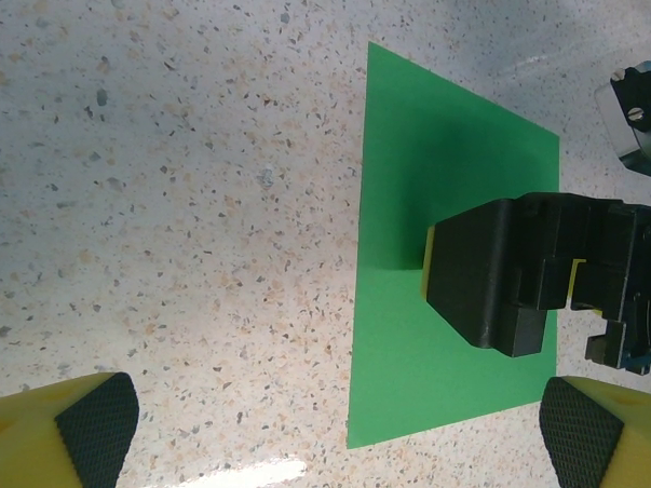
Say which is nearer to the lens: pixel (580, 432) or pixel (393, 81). Pixel (580, 432)
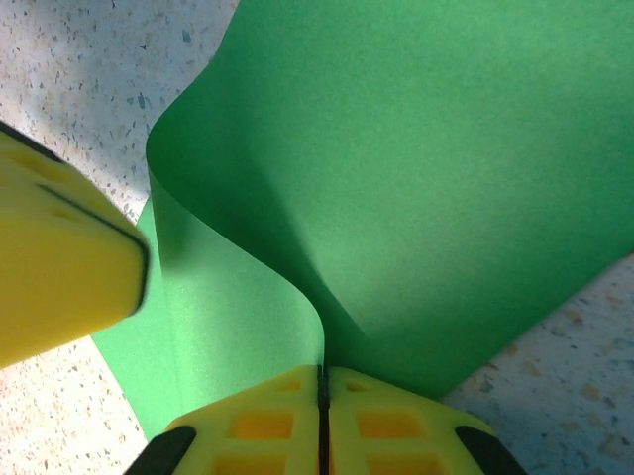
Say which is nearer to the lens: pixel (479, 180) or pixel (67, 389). Pixel (479, 180)
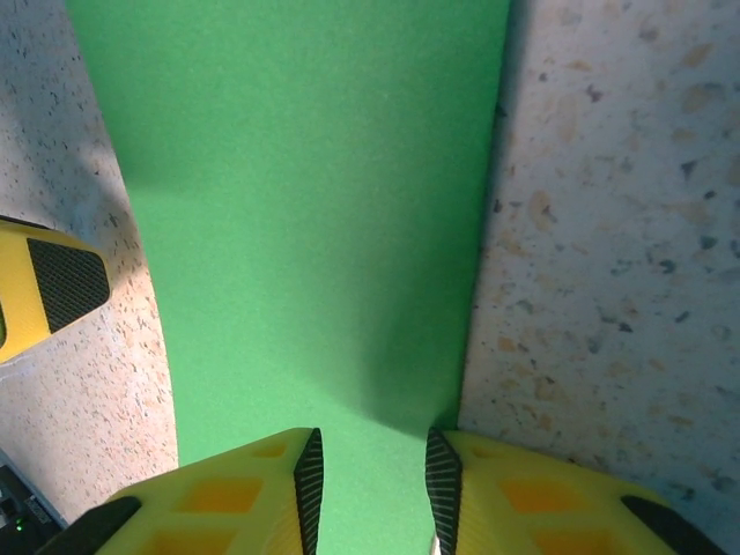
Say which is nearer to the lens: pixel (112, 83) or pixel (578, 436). Pixel (578, 436)
